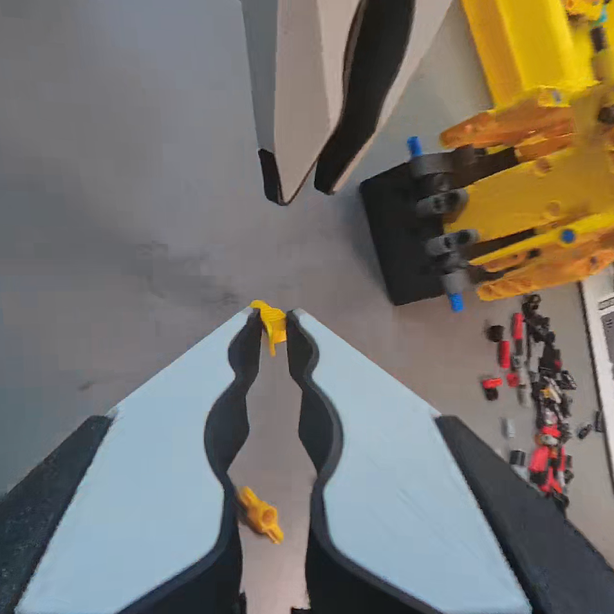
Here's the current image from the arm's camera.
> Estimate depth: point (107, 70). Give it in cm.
approx. 16.3 cm
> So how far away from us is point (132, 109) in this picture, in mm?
approx. 166 mm
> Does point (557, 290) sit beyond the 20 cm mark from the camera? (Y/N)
Y
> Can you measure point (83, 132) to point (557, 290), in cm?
approx. 32.7 cm
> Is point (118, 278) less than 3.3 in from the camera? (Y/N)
N
